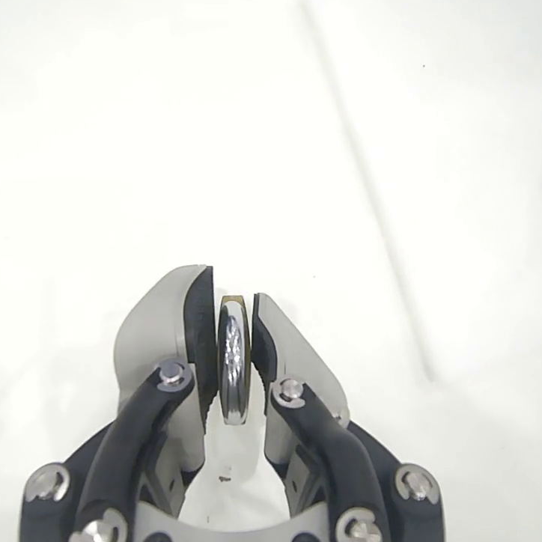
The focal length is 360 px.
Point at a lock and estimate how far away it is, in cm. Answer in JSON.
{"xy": [231, 357], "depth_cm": 10.6}
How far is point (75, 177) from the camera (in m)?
0.158
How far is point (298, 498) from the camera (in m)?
0.083
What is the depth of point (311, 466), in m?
0.077
